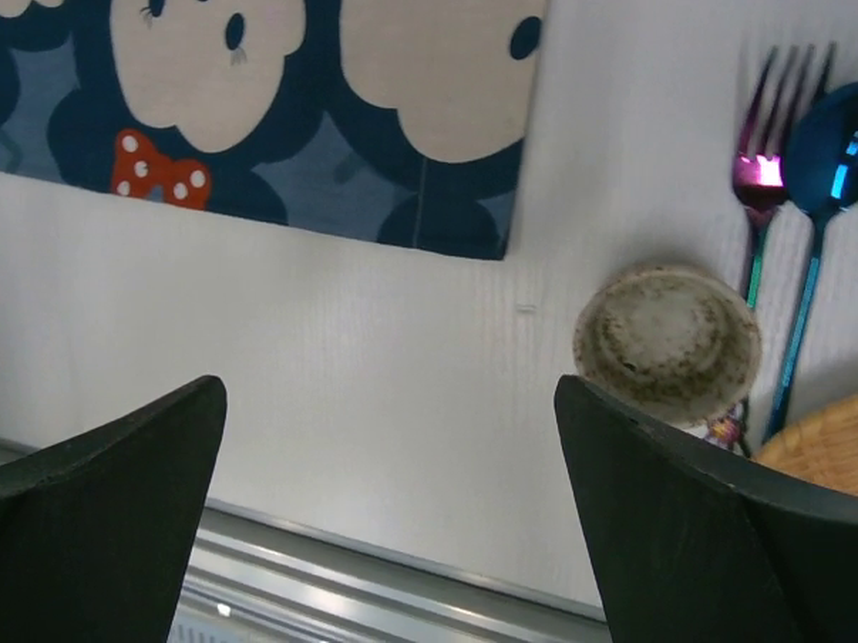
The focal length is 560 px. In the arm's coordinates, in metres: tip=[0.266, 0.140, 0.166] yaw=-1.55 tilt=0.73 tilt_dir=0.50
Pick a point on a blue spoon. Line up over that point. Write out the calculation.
Blue spoon: at (821, 152)
Spot straight below the gripper: (503, 281)
Gap right in the image ~ 0.123 m
Gap up in the image ~ 0.063 m
Image right, in the arm's axes = (cos(yaw), sin(yaw)) = (cos(-1.55), sin(-1.55)) = (0.021, -1.000)
Image up, in the arm's axes = (-sin(yaw), cos(yaw)) = (1.000, 0.021)
Move = gap right * image right + gap up * image up = 0.123 * (0.021, -1.000) + 0.063 * (1.000, 0.021) = (0.066, -0.122) m
New position = tip + move = (0.266, 0.140) + (0.066, -0.122) = (0.332, 0.018) m
Distance to move = sqrt(0.066**2 + (-0.122)**2) = 0.139 m
Already lined up (within 0.02 m)? 0.139 >= 0.02, so no
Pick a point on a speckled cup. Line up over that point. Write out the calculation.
Speckled cup: at (666, 337)
Spot straight below the gripper: (503, 281)
Gap right in the image ~ 0.079 m
Gap up in the image ~ -0.021 m
Image right, in the arm's axes = (cos(yaw), sin(yaw)) = (cos(-1.55), sin(-1.55)) = (0.021, -1.000)
Image up, in the arm's axes = (-sin(yaw), cos(yaw)) = (1.000, 0.021)
Move = gap right * image right + gap up * image up = 0.079 * (0.021, -1.000) + (-0.021) * (1.000, 0.021) = (-0.019, -0.079) m
New position = tip + move = (0.266, 0.140) + (-0.019, -0.079) = (0.247, 0.061) m
Distance to move = sqrt((-0.019)**2 + (-0.079)**2) = 0.081 m
Already lined up (within 0.02 m)? 0.081 >= 0.02, so no
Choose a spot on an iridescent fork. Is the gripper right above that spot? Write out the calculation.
Iridescent fork: at (759, 187)
Spot straight below the gripper: (503, 281)
Gap right in the image ~ 0.107 m
Gap up in the image ~ 0.050 m
Image right, in the arm's axes = (cos(yaw), sin(yaw)) = (cos(-1.55), sin(-1.55)) = (0.021, -1.000)
Image up, in the arm's axes = (-sin(yaw), cos(yaw)) = (1.000, 0.021)
Move = gap right * image right + gap up * image up = 0.107 * (0.021, -1.000) + 0.050 * (1.000, 0.021) = (0.052, -0.106) m
New position = tip + move = (0.266, 0.140) + (0.052, -0.106) = (0.318, 0.034) m
Distance to move = sqrt(0.052**2 + (-0.106)**2) = 0.118 m
Lined up (within 0.02 m)? 0.118 >= 0.02, so no
